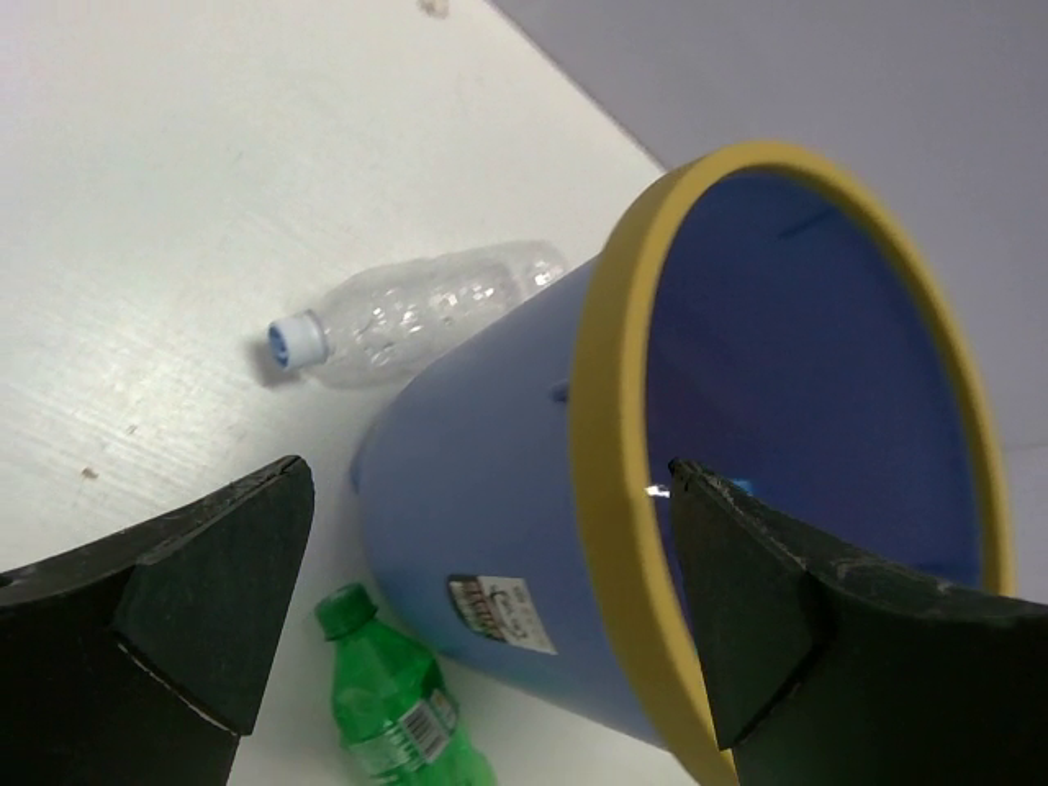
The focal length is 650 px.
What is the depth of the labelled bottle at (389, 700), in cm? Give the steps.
True span ≈ 6.0 cm
Endpoints: (339, 726), (441, 675)
Apparent span = √((441 − 339)² + (726 − 675)²) = 114 px
Distance from the camera = focal length × true span / apparent span = 650 × 6.0 / 114 = 34.2 cm
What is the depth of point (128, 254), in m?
0.357
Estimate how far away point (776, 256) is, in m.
0.299
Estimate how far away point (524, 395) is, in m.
0.222
